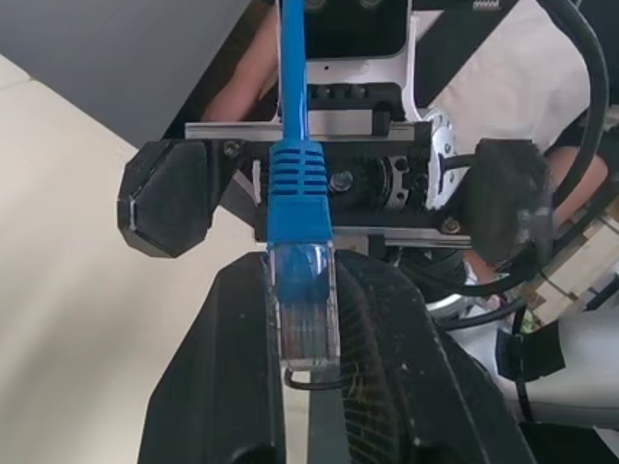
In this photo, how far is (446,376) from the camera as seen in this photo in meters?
0.068

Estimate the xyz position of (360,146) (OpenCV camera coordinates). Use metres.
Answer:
(0.016, -0.027, 0.182)

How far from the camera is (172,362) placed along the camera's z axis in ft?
0.231

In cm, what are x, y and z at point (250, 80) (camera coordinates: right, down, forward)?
(-7.9, -20.3, 75.1)

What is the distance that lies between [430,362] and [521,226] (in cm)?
6.8

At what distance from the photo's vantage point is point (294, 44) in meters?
0.121

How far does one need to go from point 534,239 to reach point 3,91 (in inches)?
23.23

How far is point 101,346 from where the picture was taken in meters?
0.387

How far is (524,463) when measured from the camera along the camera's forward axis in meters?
0.061

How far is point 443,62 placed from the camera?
84.6 centimetres

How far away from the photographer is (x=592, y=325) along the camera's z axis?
35.2cm

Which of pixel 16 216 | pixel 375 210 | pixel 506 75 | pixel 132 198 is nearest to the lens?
pixel 132 198

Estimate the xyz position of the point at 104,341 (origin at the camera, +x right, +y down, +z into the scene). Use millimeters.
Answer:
(-144, 78, 391)

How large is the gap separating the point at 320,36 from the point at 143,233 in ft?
0.282

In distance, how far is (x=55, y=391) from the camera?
0.333 metres

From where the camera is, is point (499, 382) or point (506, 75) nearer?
point (499, 382)

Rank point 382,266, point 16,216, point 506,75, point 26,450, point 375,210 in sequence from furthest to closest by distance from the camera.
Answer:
point 506,75 > point 16,216 > point 26,450 > point 375,210 > point 382,266

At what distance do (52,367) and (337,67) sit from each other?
0.272m

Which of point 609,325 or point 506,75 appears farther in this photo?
point 506,75

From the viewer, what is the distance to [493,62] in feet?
2.790

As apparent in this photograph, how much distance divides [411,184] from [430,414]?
0.132 meters

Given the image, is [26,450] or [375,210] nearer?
[375,210]

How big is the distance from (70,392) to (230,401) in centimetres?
31.9
